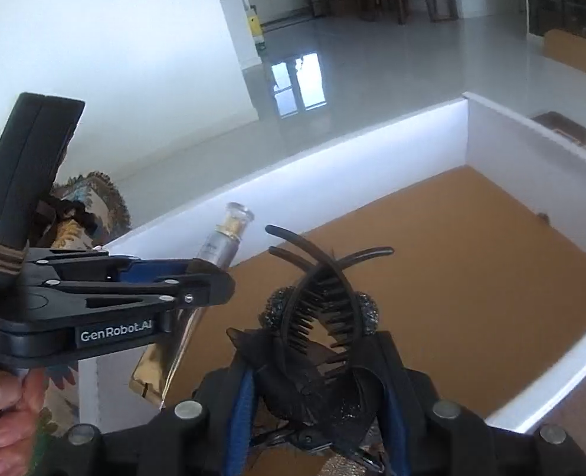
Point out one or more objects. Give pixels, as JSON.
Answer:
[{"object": "black hair clip", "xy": [321, 314]}]

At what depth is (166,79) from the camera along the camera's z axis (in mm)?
1700

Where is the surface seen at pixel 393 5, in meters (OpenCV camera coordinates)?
(1.132, -2.749, 3.518)

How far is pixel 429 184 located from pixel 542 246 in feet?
0.545

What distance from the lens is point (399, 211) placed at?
0.417m

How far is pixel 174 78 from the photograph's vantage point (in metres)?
1.717

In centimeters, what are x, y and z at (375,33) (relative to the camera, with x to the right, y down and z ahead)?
(81.4, -209.8, 322.5)

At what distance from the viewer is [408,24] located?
131.10 inches

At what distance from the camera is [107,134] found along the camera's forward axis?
1735 mm

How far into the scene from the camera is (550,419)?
0.204 metres

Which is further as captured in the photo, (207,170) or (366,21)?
(366,21)

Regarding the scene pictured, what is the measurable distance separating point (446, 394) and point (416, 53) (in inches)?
113.93

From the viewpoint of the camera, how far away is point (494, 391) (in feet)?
0.773

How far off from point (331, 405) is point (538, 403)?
12.8cm

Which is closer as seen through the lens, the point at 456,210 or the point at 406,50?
the point at 456,210

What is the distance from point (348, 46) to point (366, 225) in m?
3.152

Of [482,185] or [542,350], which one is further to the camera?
[482,185]

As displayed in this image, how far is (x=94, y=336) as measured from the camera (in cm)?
14.4
